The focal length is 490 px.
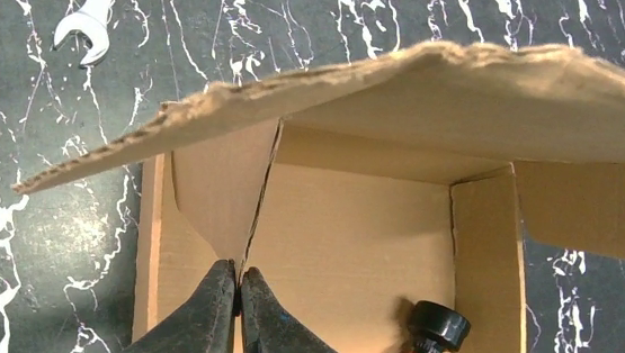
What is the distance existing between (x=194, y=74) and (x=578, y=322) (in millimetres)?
416

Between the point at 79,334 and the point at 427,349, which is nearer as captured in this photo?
the point at 79,334

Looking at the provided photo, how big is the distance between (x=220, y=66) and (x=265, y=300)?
27.8 cm

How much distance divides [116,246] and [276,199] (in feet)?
0.37

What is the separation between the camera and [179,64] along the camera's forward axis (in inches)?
13.50

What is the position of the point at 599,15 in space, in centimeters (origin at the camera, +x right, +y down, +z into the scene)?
(31.9, -18.0, 61.2)

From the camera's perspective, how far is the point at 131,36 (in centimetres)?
33.0

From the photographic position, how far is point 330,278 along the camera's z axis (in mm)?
355

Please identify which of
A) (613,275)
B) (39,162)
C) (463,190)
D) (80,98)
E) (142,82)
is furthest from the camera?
(613,275)

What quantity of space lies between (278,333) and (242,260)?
1.91 inches

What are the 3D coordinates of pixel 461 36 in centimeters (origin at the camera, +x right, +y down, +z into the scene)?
(13.6, -13.0, 49.1)

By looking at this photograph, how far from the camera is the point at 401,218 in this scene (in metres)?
0.39

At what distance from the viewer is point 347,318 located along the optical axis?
355mm

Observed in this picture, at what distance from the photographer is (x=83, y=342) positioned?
0.881ft

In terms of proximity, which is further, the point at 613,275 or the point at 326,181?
the point at 613,275

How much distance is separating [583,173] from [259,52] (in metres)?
0.23

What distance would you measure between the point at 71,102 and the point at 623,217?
33.8cm

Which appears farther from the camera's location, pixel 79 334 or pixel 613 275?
pixel 613 275

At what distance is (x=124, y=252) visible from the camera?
29.3 cm

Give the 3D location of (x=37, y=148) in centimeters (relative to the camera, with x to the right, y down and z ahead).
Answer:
(-16.9, -1.8, 28.2)

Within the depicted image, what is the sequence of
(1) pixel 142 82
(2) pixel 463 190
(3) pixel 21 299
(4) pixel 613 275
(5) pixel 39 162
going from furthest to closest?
(4) pixel 613 275, (2) pixel 463 190, (1) pixel 142 82, (5) pixel 39 162, (3) pixel 21 299

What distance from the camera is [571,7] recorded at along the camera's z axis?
58.9 centimetres

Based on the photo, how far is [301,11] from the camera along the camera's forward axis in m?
0.41
